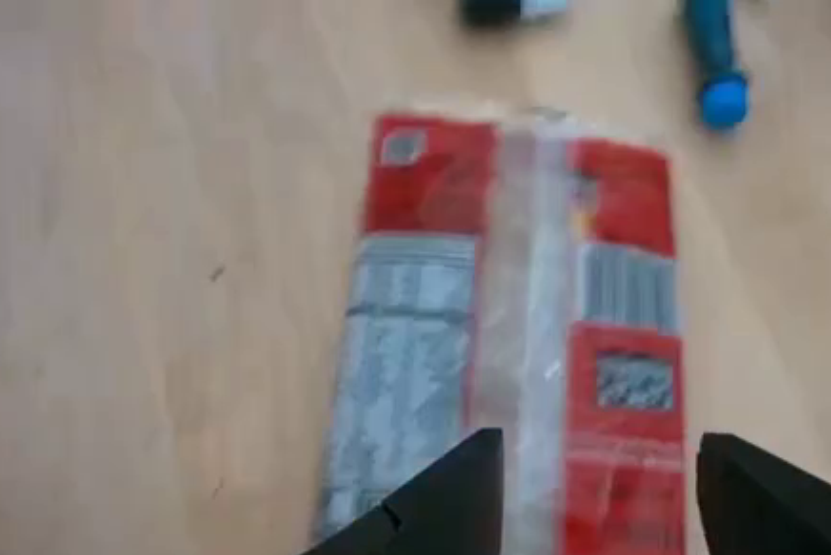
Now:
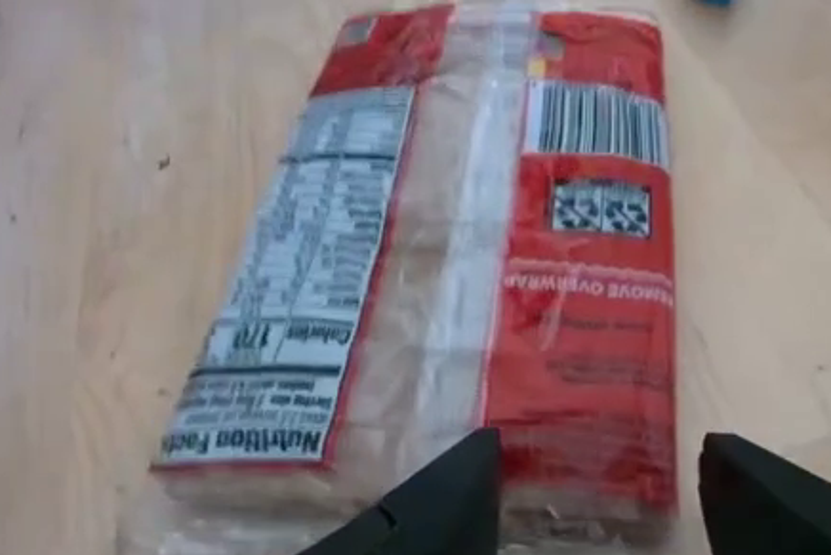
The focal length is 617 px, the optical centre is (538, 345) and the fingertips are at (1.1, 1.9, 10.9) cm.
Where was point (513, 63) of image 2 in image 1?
[557, 214]
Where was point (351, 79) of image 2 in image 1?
[408, 214]
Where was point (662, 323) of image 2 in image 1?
[679, 491]
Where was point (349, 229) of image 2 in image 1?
[432, 395]
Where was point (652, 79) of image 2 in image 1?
[667, 230]
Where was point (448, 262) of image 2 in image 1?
[520, 433]
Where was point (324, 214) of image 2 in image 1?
[408, 378]
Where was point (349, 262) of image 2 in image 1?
[437, 429]
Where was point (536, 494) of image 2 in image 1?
out of view
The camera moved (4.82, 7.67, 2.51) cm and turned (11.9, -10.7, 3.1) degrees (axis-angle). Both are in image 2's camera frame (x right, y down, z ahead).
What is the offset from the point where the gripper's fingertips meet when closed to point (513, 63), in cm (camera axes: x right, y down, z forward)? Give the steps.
In image 1: (557, 214)
Lens distortion: small
Without the rotation = (557, 214) rotated by (-11.9, 10.7, -3.1) degrees = (669, 339)
Shift in y = 339 - 63 = 276 px
Pixels from centre = 339 - 345 = -6 px
Depth = (focal length × move down - pixels from centre × move ahead) / shift = (617 × 7.67 - (-6) × 2.51) / 276 = (4732.39 - (-15.06)) / 276 = 4747.45 / 276 = 17.2 cm
Right of the camera = (x - centre x) × depth / focal length = (513 - 538) × 17.2 / 617 = -0.7 cm
Down from the camera = (y - centre y) × depth / focal length = (63 - 345) × 17.2 / 617 = -7.9 cm
Offset = (right, down, depth) - fingertips = (-0.7, -7.9, 17.2) - (1.1, 1.9, 10.9) = (-1.8, -9.8, 6.3) cm
Would the fingertips close on that exact spot? no
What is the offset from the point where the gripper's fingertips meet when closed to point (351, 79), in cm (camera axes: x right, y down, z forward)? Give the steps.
In image 1: (408, 214)
Lens distortion: small
Without the rotation = (408, 214) rotated by (-11.9, 10.7, -3.1) degrees = (524, 350)
Shift in y = 350 - 79 = 271 px
Pixels from centre = 350 - 345 = 5 px
Depth = (focal length × move down - pixels from centre × move ahead) / shift = (617 × 7.67 - 5 × 2.51) / 271 = (4732.39 - 12.55) / 271 = 4719.84 / 271 = 17.4 cm
Right of the camera = (x - centre x) × depth / focal length = (351 - 538) × 17.4 / 617 = -5.3 cm
Down from the camera = (y - centre y) × depth / focal length = (79 - 345) × 17.4 / 617 = -7.5 cm
Offset = (right, down, depth) - fingertips = (-5.3, -7.5, 17.4) - (1.1, 1.9, 10.9) = (-6.4, -9.4, 6.5) cm
Would the fingertips close on that exact spot? no
